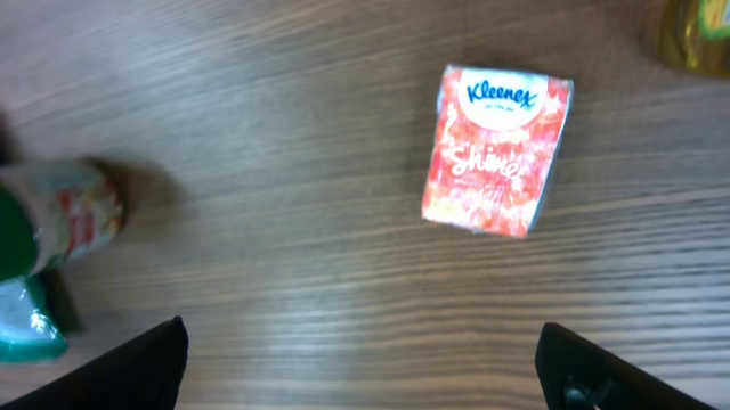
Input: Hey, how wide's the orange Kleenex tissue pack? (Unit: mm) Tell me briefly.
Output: Approximately 53 mm.
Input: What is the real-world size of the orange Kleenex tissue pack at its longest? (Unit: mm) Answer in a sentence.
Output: It comes to about 74 mm.
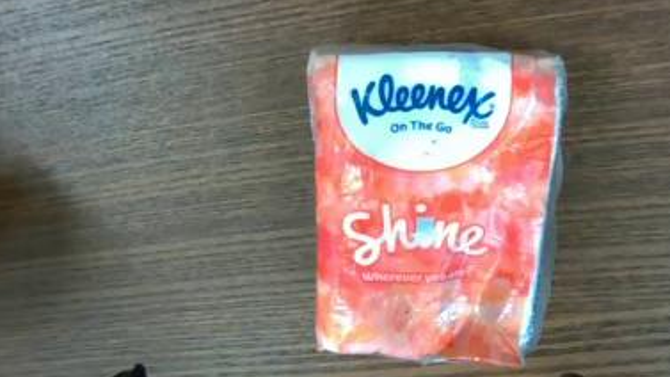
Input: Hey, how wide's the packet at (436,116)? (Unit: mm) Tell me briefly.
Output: Approximately 52 mm.
